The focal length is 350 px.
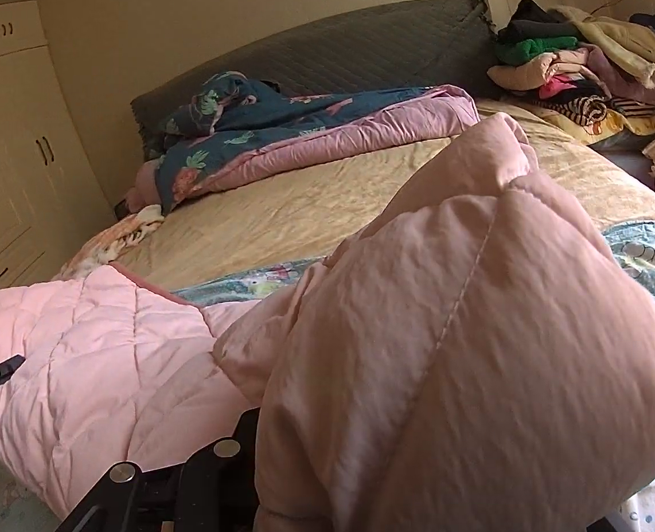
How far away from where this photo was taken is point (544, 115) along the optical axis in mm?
1087

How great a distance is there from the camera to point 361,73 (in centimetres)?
160.3

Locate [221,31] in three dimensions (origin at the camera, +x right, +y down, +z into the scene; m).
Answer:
(-0.652, -1.434, 1.720)

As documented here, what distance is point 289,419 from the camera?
6.3 centimetres

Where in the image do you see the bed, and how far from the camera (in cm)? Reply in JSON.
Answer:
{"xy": [302, 206], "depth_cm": 81.1}

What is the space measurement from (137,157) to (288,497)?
2.69 metres

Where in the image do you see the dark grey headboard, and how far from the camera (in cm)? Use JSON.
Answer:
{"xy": [348, 46], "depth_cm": 156.8}

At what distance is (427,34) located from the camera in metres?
1.46

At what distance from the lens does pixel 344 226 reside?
25.34 inches

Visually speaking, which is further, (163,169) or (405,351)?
(163,169)

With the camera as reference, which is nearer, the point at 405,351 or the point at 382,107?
the point at 405,351

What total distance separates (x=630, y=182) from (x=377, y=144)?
0.73m

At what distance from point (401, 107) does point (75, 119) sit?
8.364 feet

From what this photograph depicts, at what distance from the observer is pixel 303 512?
57mm

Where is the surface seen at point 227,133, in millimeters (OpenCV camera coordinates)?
(-392, -522, 1279)

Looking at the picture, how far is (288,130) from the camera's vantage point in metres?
1.15

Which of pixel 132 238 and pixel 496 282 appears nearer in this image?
pixel 496 282

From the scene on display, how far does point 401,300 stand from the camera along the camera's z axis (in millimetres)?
62

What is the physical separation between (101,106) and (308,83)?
1617 millimetres
